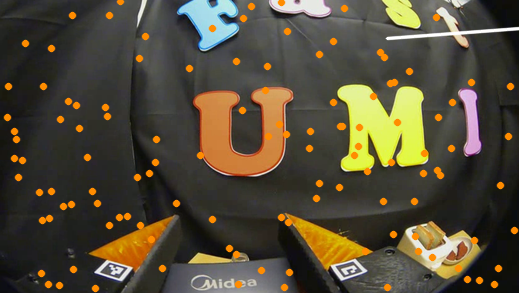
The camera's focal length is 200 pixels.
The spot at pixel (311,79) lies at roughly 593 millimetres from the camera.
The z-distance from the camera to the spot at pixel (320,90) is 590 millimetres.
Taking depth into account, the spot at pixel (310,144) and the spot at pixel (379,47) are 492 millimetres apart.
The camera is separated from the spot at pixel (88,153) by 472 millimetres.
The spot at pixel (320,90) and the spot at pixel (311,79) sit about 51 millimetres from each other.
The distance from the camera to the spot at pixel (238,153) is 628 millimetres.
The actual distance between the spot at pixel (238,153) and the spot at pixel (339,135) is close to 325 millimetres.
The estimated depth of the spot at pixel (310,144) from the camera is 594 millimetres.
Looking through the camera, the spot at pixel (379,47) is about 544 millimetres away.
